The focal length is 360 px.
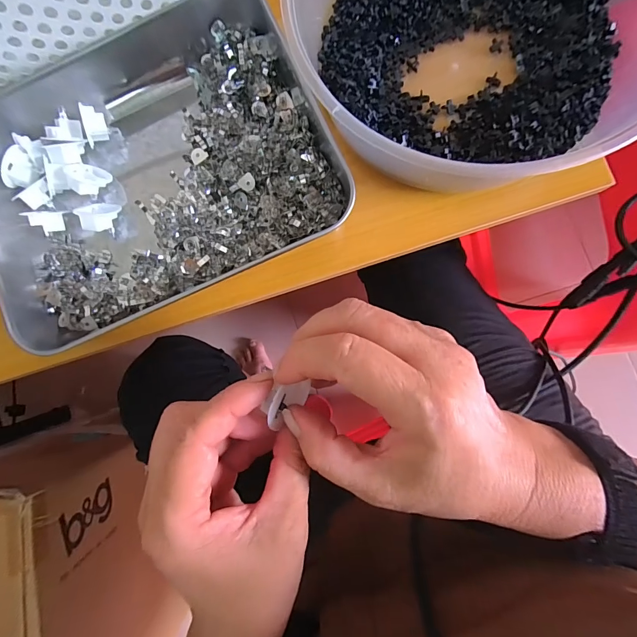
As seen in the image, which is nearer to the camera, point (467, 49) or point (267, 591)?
point (267, 591)

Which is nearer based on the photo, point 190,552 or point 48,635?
point 190,552

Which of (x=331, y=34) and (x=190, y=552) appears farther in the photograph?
(x=331, y=34)

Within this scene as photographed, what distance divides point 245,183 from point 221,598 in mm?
242

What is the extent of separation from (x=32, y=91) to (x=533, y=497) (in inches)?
16.24

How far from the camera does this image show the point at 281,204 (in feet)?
0.876

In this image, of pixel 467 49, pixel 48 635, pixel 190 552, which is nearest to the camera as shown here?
pixel 190 552

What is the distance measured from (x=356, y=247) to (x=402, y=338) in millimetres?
152

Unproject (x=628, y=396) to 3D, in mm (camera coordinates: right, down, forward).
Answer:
(581, 145, 728)

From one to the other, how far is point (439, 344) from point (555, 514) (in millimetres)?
94

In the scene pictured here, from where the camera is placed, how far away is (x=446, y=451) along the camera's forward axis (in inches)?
5.55

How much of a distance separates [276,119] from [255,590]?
0.287 meters

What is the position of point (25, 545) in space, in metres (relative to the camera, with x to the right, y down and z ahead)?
(-0.277, 0.213, 0.335)

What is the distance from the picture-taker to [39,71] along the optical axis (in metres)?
0.251

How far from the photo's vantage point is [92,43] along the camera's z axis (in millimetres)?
244

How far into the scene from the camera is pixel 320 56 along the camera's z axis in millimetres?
264

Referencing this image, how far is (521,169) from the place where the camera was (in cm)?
19.8

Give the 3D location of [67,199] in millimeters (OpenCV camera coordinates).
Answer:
(-213, -101, 289)

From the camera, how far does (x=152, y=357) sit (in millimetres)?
393

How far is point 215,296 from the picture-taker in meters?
0.277

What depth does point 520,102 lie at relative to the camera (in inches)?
10.15

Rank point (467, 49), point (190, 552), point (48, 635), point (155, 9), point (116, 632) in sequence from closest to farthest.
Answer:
point (190, 552)
point (155, 9)
point (467, 49)
point (48, 635)
point (116, 632)

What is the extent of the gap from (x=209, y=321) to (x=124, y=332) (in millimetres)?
442
